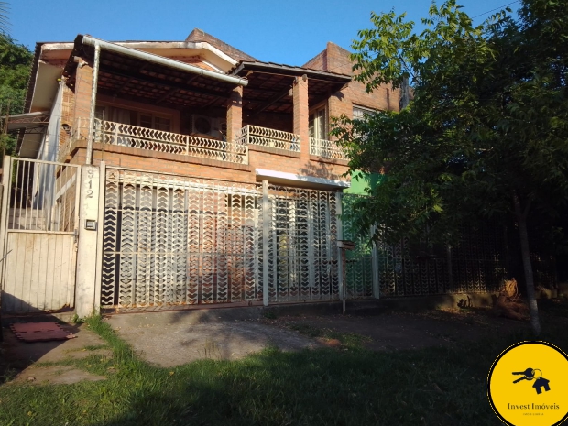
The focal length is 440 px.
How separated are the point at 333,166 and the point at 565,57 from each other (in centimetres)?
714

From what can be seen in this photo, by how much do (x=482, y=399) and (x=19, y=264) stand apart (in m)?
6.12

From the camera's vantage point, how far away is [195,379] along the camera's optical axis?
3.98 m

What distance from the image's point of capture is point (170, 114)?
1390cm

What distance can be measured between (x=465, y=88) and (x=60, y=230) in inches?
268

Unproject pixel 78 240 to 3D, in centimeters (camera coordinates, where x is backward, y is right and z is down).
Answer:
(-667, -308, 41)

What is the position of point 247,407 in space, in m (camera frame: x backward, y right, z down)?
(-3.44, -0.28, 1.50)

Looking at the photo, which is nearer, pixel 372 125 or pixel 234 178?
pixel 372 125

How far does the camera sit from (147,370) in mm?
4246

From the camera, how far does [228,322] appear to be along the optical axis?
733 cm

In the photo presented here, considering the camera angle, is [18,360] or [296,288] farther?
[296,288]

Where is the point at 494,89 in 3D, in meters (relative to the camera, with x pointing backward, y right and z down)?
(-6.75, 3.20, -1.88)

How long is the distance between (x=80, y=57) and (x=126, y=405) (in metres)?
9.34

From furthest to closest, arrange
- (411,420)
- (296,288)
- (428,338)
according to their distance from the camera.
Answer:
(296,288) → (428,338) → (411,420)

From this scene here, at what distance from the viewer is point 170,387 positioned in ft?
12.4

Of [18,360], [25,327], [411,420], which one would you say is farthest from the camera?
[25,327]

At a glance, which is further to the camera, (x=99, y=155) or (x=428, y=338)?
(x=99, y=155)

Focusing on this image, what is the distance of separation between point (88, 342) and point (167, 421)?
276cm

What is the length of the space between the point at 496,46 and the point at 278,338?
18.1ft

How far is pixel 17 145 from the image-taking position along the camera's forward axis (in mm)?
19765

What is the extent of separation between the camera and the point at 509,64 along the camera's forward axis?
6.61 metres

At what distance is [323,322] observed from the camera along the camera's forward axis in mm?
7859

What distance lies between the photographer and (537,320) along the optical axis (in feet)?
22.4
